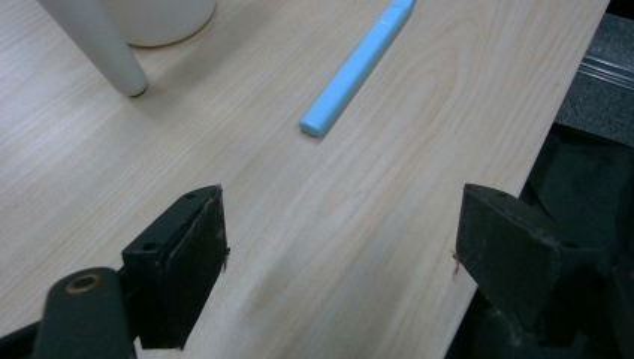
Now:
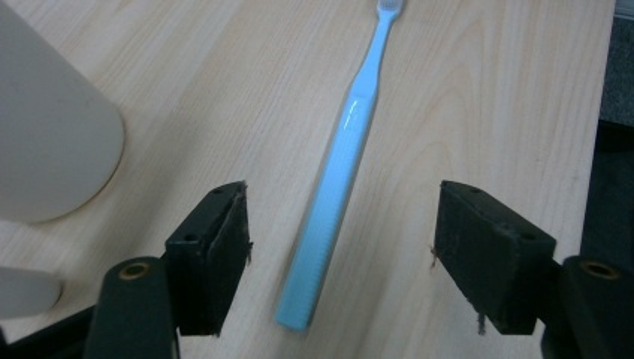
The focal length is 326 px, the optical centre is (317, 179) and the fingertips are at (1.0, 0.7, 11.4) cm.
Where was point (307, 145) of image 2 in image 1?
[349, 35]
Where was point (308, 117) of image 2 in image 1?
[354, 19]
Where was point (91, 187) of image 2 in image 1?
[185, 29]
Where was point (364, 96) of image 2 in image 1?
[400, 7]
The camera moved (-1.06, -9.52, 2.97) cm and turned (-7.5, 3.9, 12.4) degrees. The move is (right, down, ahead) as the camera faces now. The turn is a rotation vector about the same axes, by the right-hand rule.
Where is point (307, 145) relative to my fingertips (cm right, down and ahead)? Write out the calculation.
Same point in image 1: (349, 35)
Lens distortion: small
With the camera's turn undone = (349, 35) rotated by (7.5, -3.9, -12.4) degrees = (290, -20)
Shift in y = -20 - 145 = -165 px
Pixels from centre = -20 - 179 = -199 px
Depth = (focal length × move down - pixels from centre × move ahead) / shift = (326 × (-9.52) - (-199) × 2.97) / (-165) = (-3103.52 - (-591.03)) / (-165) = -2512.49 / (-165) = 15.2 cm
Right of the camera = (x - centre x) × depth / focal length = (307 - 317) × 15.2 / 326 = -0.5 cm
Down from the camera = (y - centre y) × depth / focal length = (145 - 179) × 15.2 / 326 = -1.6 cm
From the fingertips = (right, down, depth) - fingertips = (-0.5, -1.6, 15.2) - (1.0, 0.7, 11.4) = (-1.5, -2.3, 3.8) cm
Between the fingers? no
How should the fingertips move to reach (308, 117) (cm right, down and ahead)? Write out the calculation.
Same point in image 1: (354, 19)
Lens distortion: small
With the camera's turn undone = (354, 19) rotated by (7.5, -3.9, -12.4) degrees = (291, -39)
Shift in y = -39 - 117 = -156 px
Pixels from centre = -39 - 179 = -218 px
Depth = (focal length × move down - pixels from centre × move ahead) / shift = (326 × (-9.52) - (-218) × 2.97) / (-156) = (-3103.52 - (-647.46)) / (-156) = -2456.06 / (-156) = 15.7 cm
Right of the camera = (x - centre x) × depth / focal length = (308 - 317) × 15.7 / 326 = -0.4 cm
Down from the camera = (y - centre y) × depth / focal length = (117 - 179) × 15.7 / 326 = -3.0 cm
From the fingertips = (right, down, depth) - fingertips = (-0.4, -3.0, 15.7) - (1.0, 0.7, 11.4) = (-1.4, -3.7, 4.3) cm
Between the fingers? no
